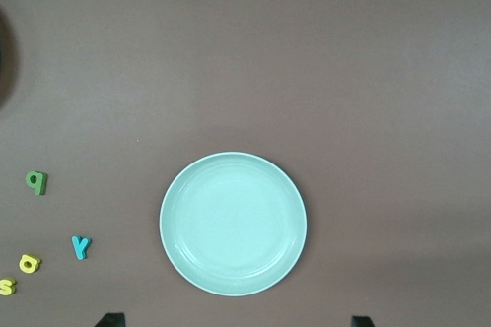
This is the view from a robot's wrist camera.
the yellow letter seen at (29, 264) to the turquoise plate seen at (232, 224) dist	12.2 in
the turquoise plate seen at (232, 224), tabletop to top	0.8 in
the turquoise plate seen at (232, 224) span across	7.8 in
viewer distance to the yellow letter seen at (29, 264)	22.0 in
